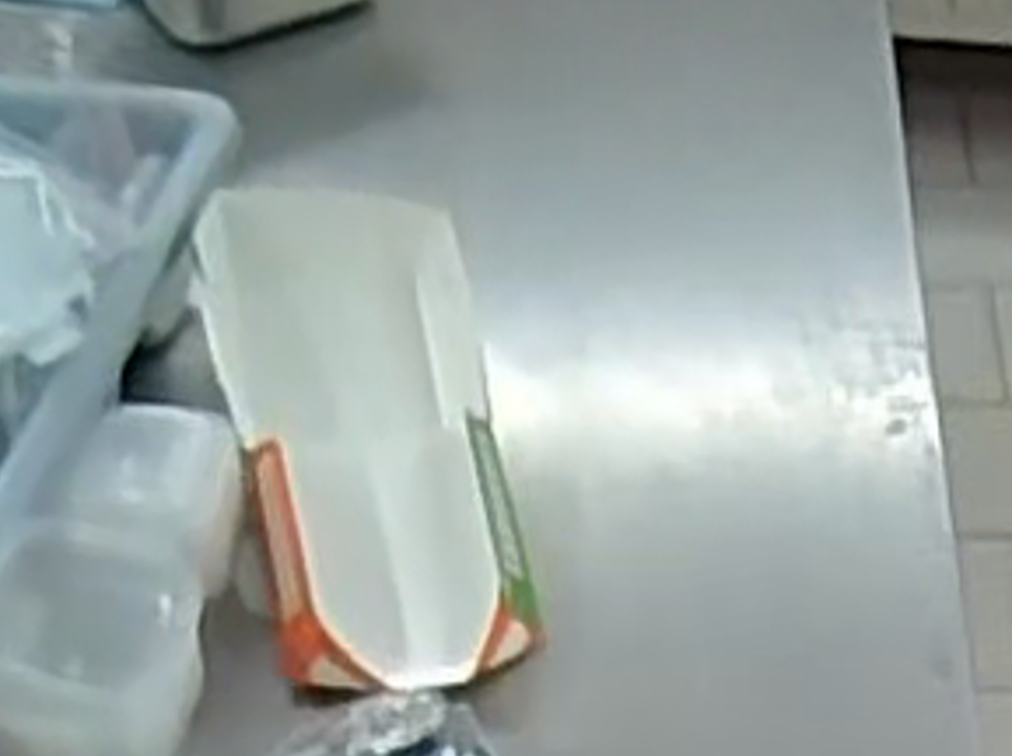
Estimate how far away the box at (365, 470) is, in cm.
102.4
